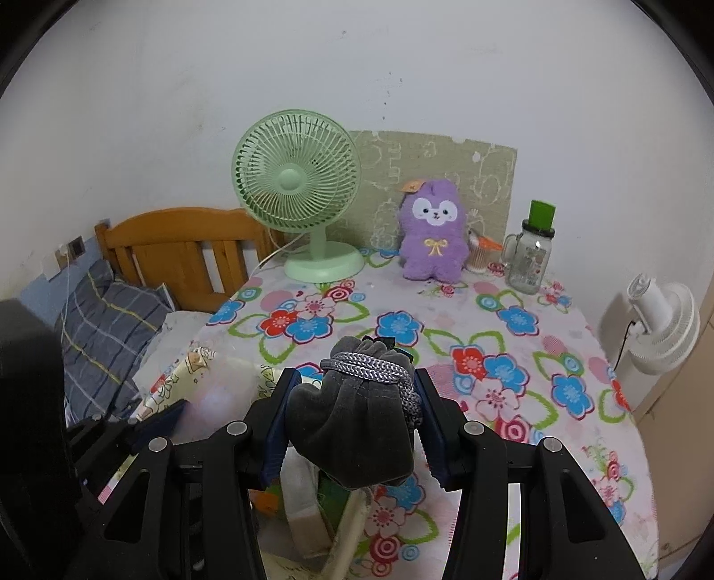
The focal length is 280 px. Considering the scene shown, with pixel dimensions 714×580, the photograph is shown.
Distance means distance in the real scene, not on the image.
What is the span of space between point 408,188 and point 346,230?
0.627ft

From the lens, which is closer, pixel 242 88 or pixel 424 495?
pixel 424 495

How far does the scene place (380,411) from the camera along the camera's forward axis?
0.289 ft

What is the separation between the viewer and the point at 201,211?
0.654 m

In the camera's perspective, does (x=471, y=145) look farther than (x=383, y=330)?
Yes

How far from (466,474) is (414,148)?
23.75 inches

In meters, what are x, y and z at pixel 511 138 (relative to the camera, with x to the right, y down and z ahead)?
(0.340, -0.365, 0.444)

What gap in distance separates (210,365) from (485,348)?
356mm

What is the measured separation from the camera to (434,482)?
0.219 metres

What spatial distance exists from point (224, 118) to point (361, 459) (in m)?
0.766

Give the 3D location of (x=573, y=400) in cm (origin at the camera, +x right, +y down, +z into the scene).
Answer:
(29.8, 12.9, 27.0)

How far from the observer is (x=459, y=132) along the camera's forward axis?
0.471m

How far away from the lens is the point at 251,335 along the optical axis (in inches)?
15.91

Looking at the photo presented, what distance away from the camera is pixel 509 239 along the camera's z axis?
19.52 inches

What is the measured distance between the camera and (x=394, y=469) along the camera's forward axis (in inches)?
3.25

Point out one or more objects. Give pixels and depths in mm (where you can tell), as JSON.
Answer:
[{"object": "grey drawstring pouch", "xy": [357, 427], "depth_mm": 87}, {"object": "white fan", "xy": [660, 325]}, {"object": "purple plush toy", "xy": [432, 232], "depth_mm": 496}, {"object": "floral table", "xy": [513, 357], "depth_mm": 350}]

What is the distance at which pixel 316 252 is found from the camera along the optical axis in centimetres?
56.1

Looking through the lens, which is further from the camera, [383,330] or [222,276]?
[222,276]
